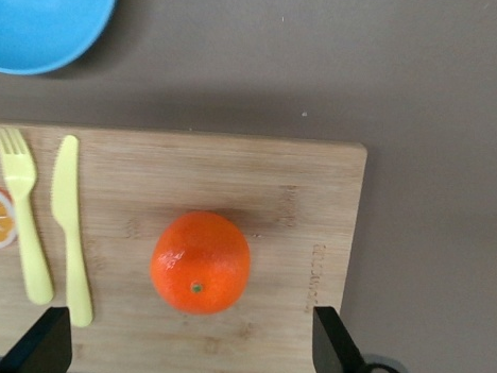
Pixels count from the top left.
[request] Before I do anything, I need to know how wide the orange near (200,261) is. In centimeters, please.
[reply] 7cm
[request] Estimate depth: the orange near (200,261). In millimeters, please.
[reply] 284mm
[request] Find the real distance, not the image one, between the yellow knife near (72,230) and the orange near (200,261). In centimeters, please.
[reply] 12cm
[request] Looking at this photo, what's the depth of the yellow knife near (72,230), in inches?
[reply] 13in
